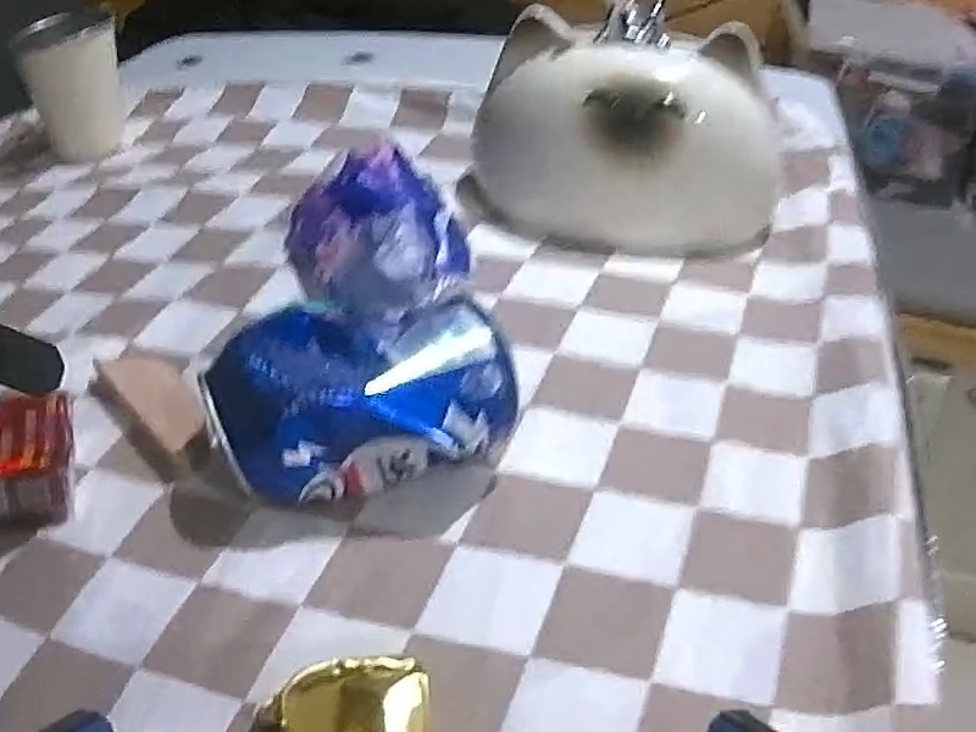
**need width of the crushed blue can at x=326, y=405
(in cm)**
It's about 6.3 cm across.

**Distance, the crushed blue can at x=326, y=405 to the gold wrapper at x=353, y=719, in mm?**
Around 109 mm.

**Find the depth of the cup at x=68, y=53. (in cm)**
I'd say 55.9 cm.

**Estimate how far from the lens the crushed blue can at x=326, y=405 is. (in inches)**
The camera is 11.9 in from the crushed blue can at x=326, y=405.

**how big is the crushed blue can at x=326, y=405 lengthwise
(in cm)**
Somewhere around 10.7 cm.

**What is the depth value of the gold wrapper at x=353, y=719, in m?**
Looks like 0.244 m.

